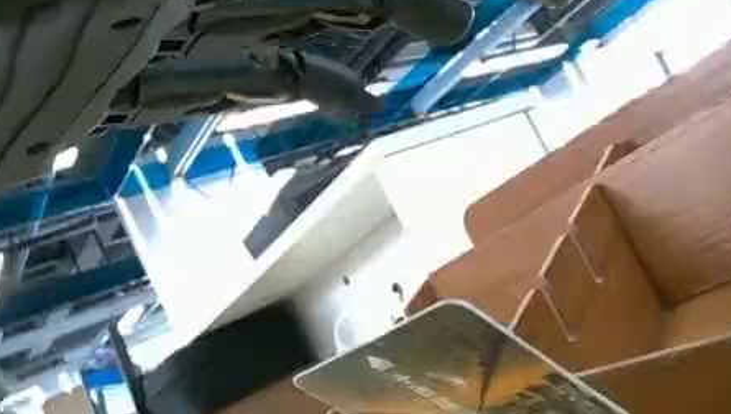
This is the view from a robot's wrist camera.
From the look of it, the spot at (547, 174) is 270mm from the camera.
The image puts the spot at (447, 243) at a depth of 563mm.
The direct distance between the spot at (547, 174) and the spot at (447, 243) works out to 296mm.
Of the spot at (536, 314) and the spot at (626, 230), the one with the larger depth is the spot at (626, 230).
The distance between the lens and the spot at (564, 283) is 208mm.
